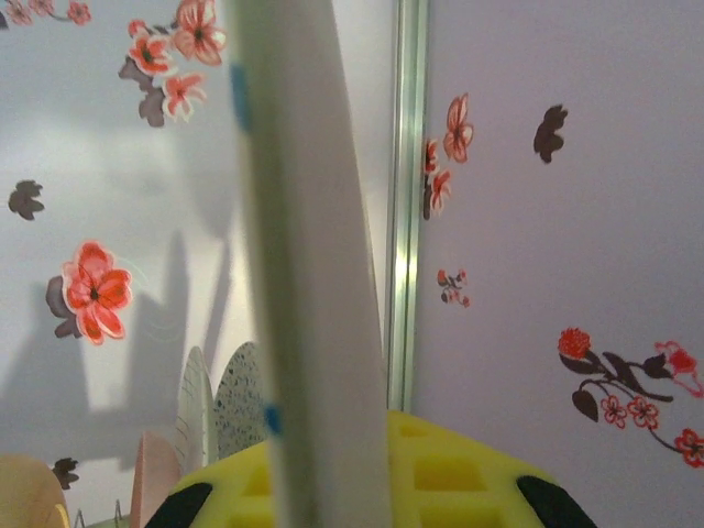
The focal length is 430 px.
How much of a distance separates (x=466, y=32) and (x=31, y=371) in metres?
0.601

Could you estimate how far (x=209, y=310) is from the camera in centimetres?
52.5

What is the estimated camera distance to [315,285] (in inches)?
2.31

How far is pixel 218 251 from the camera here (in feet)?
1.688

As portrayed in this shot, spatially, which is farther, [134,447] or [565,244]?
[134,447]

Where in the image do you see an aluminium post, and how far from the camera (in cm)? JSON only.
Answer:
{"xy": [407, 165], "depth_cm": 53.1}

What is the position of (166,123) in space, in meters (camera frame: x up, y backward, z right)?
(0.157, -0.474, -0.210)

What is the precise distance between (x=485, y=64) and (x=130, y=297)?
0.458 metres

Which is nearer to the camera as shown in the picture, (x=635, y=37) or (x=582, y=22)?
(x=635, y=37)

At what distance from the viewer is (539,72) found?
33.3 cm

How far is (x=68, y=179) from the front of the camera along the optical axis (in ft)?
1.506

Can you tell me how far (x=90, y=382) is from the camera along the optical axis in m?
0.504

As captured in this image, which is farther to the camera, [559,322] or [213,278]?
[213,278]

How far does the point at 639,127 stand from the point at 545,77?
0.098 meters

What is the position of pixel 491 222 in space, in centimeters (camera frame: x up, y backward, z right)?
(4.0, -40.4, 12.8)

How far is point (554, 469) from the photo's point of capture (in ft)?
1.104

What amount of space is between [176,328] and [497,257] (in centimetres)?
37.9

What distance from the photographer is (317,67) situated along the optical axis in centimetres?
6.1
